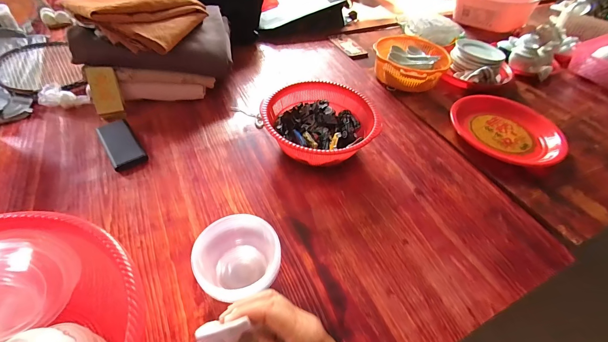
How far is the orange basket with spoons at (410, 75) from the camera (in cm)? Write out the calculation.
Opposite edges: (374, 63), (450, 63)
Real size: about 22.1 cm
Size in the image = 450 - 374 = 76 px
Focal length: about 300 px
Distance = focal length * real size / size in the image = 300 * 22.1 / 76 = 87.2 cm
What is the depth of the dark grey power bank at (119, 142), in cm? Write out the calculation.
Opposite edges: (111, 122), (132, 167)
Real size: about 10.5 cm
Size in the image = sqrt((132 - 111)^2 + (167 - 122)^2) = 50 px
Distance = focal length * real size / size in the image = 300 * 10.5 / 50 = 63.0 cm
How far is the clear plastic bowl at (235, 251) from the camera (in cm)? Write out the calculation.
Opposite edges: (190, 258), (281, 258)
Real size: about 13.1 cm
Size in the image = 281 - 190 = 91 px
Distance = focal length * real size / size in the image = 300 * 13.1 / 91 = 43.2 cm
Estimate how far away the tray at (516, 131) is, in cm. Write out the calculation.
Opposite edges: (451, 106), (567, 154)
Real size: about 29.7 cm
Size in the image = sqrt((567 - 451)^2 + (154 - 106)^2) = 126 px
Distance = focal length * real size / size in the image = 300 * 29.7 / 126 = 70.7 cm
